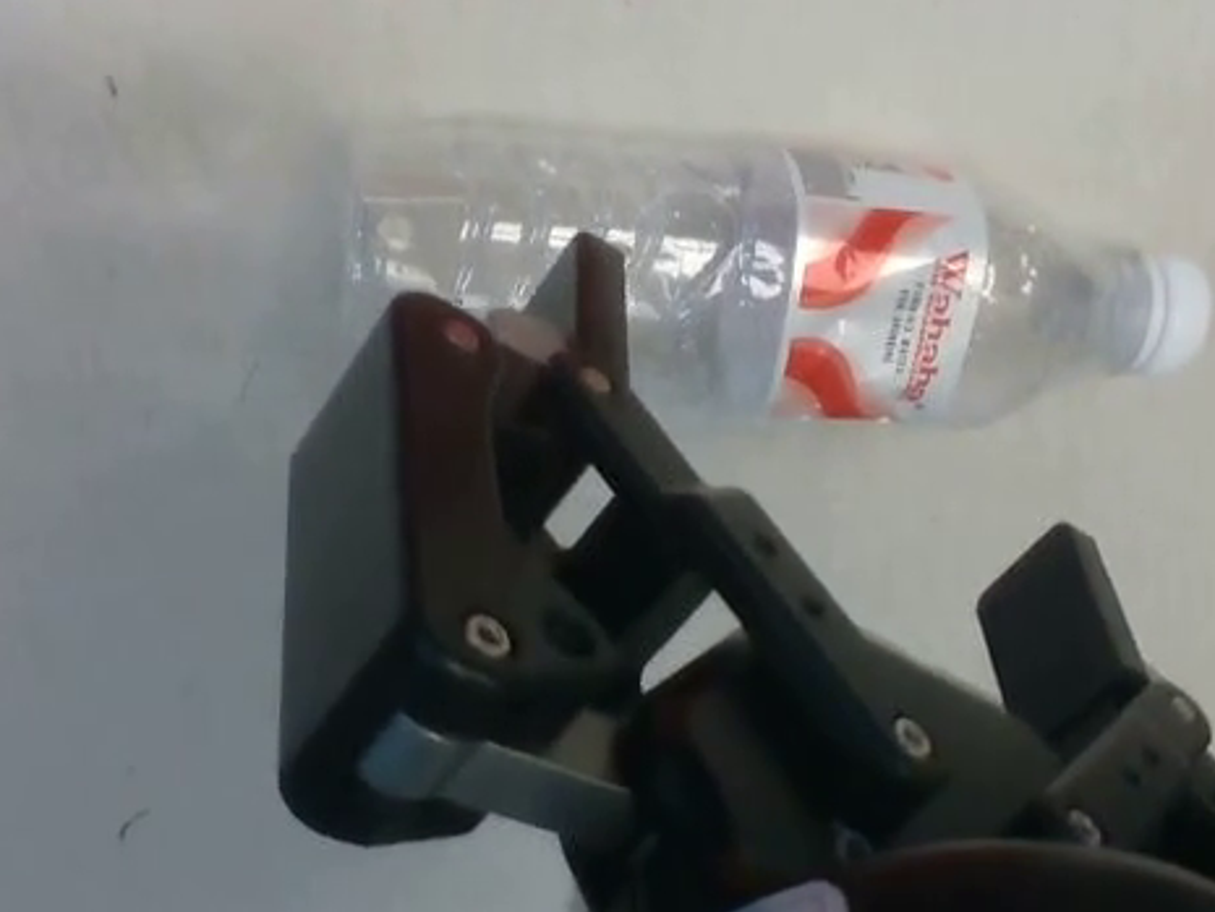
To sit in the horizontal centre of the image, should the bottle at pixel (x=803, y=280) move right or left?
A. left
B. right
A.
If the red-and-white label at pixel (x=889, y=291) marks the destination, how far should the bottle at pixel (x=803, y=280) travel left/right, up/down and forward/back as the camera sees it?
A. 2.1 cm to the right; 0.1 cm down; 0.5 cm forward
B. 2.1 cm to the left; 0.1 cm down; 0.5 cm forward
A.
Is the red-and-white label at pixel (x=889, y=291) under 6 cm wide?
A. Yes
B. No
A.
